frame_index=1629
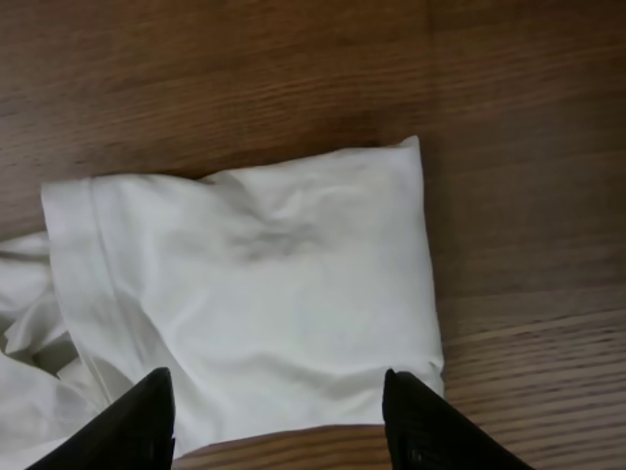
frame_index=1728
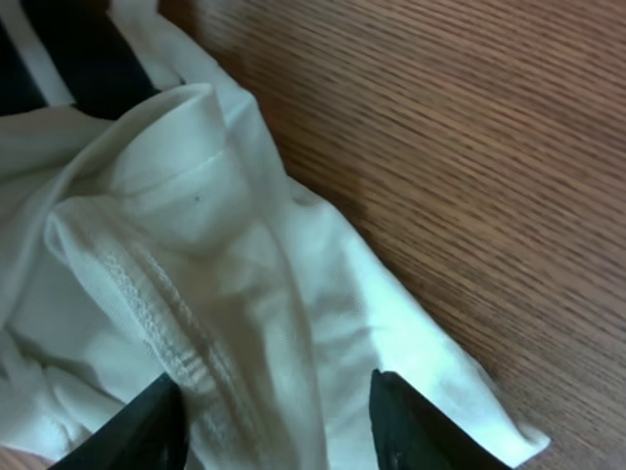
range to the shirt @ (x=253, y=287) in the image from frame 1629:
21.9 cm.
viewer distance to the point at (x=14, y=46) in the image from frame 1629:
21.2 cm.
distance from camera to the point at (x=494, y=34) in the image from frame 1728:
14.1 cm.
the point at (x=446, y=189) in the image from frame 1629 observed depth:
23.3 cm.
